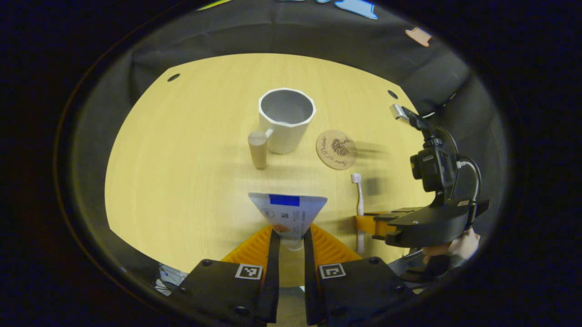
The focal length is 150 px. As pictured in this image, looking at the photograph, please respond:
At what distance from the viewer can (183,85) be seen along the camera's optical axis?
1.157ft

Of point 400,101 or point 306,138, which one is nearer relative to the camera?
point 306,138

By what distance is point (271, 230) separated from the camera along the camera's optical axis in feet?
0.412

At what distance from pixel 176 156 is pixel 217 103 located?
0.195 metres

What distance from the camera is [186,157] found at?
270mm

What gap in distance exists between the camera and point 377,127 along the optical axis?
1.238ft

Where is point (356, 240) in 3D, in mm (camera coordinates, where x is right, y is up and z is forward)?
(147, -187, 261)

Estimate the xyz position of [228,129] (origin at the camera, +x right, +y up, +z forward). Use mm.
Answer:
(-145, 97, 307)

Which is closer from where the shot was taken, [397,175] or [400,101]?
[397,175]

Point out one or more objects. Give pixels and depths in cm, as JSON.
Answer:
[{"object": "cup", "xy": [285, 119], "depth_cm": 30.0}, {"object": "round wooden handle", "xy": [258, 148], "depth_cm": 18.7}, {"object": "desktop", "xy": [182, 181], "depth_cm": 25.1}, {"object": "toothbrush", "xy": [359, 200], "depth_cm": 28.9}, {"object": "toothpaste", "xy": [288, 215], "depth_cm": 9.0}, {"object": "coaster", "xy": [336, 150], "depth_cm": 32.2}]

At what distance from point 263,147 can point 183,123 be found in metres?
0.292

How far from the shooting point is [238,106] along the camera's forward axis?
13.19 inches

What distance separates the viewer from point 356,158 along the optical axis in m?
0.324

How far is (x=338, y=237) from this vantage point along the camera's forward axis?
0.851 ft

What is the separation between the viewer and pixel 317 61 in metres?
0.485

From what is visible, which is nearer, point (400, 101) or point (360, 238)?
point (360, 238)

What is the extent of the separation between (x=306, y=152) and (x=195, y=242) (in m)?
0.328

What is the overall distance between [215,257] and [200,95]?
0.495 metres
